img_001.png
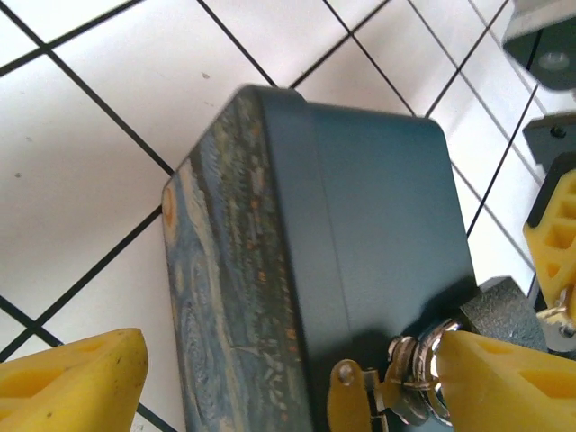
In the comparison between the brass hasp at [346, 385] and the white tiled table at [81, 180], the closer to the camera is the brass hasp.
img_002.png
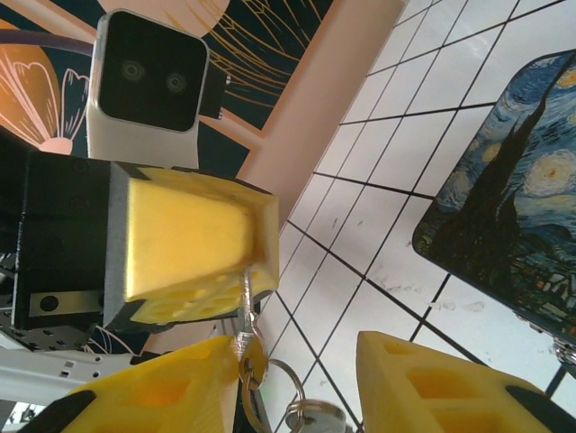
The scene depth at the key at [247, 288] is 9 centimeters.
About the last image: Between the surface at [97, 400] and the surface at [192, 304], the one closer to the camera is the surface at [97, 400].
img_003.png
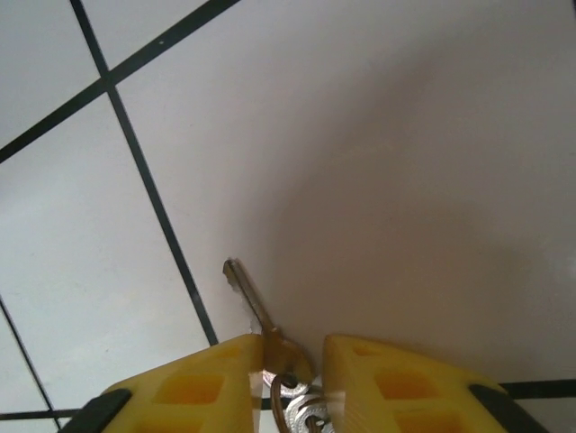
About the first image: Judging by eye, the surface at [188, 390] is 18 centimeters from the camera.
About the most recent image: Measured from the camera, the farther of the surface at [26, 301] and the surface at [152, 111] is the surface at [26, 301].
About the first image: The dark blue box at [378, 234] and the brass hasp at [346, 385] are 4 centimeters apart.
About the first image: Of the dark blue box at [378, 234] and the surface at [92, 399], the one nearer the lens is the surface at [92, 399].
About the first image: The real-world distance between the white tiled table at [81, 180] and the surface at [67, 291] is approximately 6 centimeters.
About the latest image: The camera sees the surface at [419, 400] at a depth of 6 centimeters.
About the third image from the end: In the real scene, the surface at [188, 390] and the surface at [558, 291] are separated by 17 centimeters, point to point.
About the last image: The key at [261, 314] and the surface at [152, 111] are 6 centimeters apart.
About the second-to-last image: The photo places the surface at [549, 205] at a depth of 15 centimeters.
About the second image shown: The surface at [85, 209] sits 14 centimeters from the camera.
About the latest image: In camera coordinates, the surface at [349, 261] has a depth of 8 centimeters.
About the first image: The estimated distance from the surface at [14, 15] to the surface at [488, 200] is 39 centimeters.
